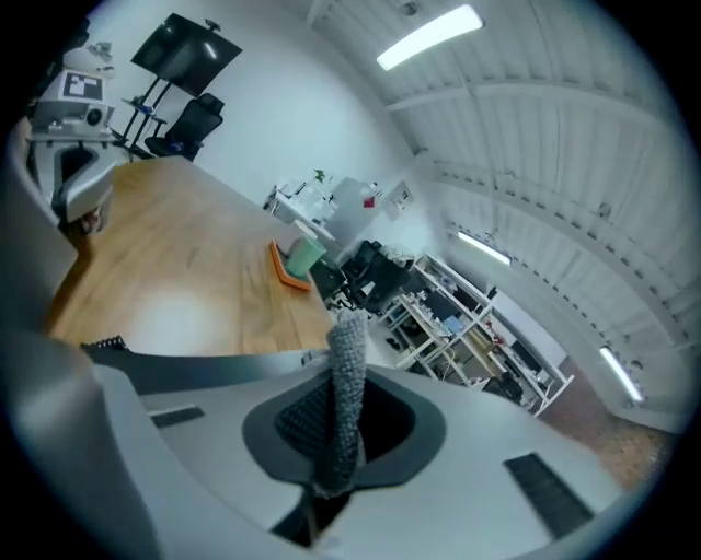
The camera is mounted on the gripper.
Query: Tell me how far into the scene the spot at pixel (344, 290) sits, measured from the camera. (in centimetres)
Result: 224.6 centimetres
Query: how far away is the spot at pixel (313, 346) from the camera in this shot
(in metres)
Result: 0.287 metres
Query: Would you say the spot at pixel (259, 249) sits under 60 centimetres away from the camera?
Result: Yes
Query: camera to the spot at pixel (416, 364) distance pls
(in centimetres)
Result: 224.1 centimetres
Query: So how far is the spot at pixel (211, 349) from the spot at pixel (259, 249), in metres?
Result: 0.306 metres
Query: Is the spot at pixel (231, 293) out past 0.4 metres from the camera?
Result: No
